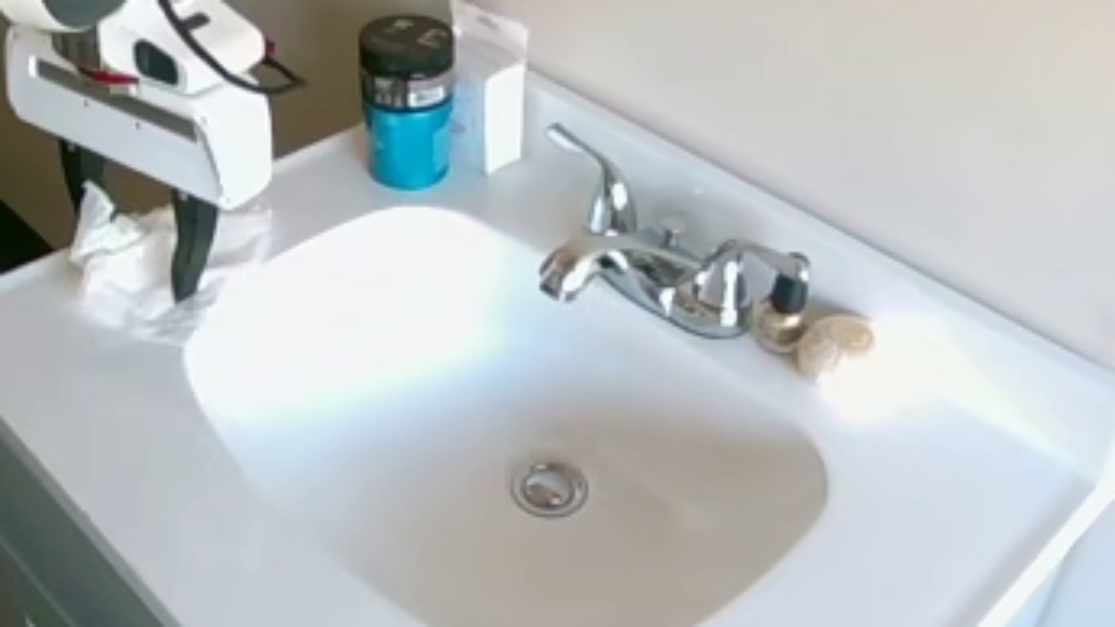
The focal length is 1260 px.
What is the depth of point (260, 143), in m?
0.758
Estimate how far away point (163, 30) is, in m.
0.722
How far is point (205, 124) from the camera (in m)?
0.726
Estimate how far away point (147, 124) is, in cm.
76.6
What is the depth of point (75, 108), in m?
0.798
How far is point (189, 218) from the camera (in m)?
0.793
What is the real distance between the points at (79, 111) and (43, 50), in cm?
4.4
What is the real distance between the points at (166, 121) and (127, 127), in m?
0.035
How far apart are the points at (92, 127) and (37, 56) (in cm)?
5.9
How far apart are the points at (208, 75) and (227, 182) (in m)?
0.067
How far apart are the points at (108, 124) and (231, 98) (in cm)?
10.2
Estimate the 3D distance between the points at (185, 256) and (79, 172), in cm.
9.8
